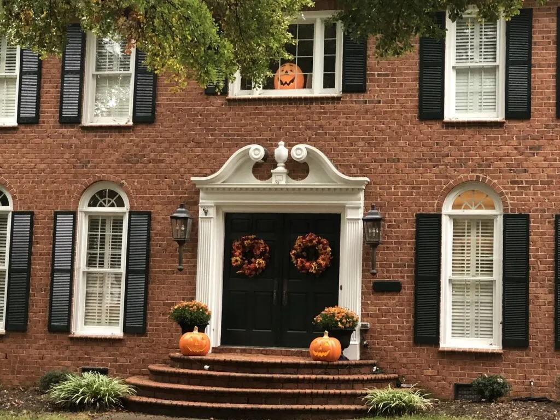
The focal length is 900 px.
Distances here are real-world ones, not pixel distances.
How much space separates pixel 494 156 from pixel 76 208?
6.37 metres

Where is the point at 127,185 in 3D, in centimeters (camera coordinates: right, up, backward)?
(-235, 38, -1395)

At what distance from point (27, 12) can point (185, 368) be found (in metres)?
5.23

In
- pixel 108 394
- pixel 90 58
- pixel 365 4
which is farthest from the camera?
pixel 90 58

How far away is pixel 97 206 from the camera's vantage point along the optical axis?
1420cm

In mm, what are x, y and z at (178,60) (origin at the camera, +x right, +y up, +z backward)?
(-1258, 1848, -11211)

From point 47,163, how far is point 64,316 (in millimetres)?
2424

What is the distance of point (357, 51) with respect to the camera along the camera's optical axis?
527 inches

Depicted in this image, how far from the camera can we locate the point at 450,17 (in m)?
10.3

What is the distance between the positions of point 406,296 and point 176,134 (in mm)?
4261

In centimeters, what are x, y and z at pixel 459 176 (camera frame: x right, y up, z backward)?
(258, 47, -1296)

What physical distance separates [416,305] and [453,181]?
73.3 inches

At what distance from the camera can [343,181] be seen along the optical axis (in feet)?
43.1

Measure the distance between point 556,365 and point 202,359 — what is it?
4870 mm

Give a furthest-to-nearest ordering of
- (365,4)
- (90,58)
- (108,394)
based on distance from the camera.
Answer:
(90,58) → (108,394) → (365,4)

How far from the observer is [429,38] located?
13133 millimetres

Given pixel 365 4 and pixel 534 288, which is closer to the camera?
pixel 365 4

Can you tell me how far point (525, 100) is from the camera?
1279 cm

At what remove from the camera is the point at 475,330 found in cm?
1286

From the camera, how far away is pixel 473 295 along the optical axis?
12.9 m

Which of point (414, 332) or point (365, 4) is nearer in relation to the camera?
point (365, 4)

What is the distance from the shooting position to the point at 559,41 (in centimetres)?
1278
